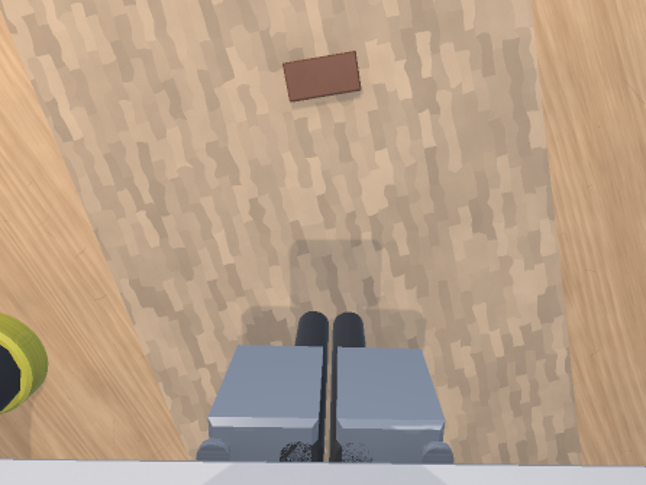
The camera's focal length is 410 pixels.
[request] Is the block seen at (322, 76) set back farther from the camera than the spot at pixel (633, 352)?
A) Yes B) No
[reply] B) No
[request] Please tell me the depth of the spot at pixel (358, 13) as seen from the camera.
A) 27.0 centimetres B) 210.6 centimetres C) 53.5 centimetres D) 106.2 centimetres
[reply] A) 27.0 centimetres
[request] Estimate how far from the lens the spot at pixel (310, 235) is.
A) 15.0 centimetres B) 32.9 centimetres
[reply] B) 32.9 centimetres
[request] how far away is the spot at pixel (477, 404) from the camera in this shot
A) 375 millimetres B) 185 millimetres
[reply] A) 375 millimetres
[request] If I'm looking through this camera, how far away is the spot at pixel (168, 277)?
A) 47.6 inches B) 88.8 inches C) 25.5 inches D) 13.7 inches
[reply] D) 13.7 inches
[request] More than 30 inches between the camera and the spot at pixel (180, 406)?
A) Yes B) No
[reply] B) No
